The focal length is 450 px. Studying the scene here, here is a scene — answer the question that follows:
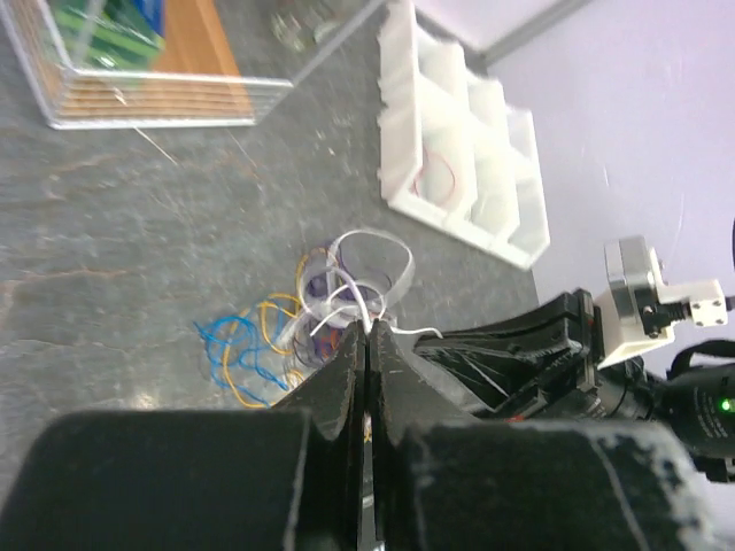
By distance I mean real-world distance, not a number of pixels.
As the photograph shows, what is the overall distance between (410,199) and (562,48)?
1.952 feet

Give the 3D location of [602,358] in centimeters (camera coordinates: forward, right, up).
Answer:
(28.4, 14.5, -5.2)

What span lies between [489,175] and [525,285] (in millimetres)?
234

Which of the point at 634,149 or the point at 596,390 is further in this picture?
the point at 634,149

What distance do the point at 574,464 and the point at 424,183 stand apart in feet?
2.254

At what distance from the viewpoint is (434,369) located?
0.621 meters

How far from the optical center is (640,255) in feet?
0.864

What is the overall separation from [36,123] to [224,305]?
20.8 centimetres

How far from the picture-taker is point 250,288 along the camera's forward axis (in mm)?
450

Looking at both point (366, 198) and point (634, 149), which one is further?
point (634, 149)

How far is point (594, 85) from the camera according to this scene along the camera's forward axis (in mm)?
873

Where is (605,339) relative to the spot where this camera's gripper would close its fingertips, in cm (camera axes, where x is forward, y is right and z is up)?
(13.9, 15.2, -2.1)

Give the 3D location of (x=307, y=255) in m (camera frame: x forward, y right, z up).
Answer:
(0.510, -0.076, 0.024)

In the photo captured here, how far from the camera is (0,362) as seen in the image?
0.303 m

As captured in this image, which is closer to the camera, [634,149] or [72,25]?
[72,25]

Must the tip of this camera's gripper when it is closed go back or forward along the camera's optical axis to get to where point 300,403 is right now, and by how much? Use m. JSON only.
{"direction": "back", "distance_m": 0.068}

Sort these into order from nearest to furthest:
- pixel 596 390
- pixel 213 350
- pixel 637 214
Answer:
pixel 596 390
pixel 213 350
pixel 637 214

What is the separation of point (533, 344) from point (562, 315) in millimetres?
28

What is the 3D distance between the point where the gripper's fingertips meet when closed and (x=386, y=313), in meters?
0.430

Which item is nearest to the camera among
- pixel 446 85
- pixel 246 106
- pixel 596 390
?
pixel 596 390

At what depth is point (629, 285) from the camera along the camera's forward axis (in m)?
0.260

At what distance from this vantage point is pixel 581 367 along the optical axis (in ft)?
0.937

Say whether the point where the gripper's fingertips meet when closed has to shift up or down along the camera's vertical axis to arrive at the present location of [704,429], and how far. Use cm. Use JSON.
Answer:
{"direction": "down", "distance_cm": 7.2}

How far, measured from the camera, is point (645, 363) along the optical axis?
0.781 metres

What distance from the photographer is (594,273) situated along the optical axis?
2.816ft

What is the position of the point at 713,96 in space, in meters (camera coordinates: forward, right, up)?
(0.739, 0.563, 0.298)

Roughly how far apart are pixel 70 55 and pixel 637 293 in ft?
1.427
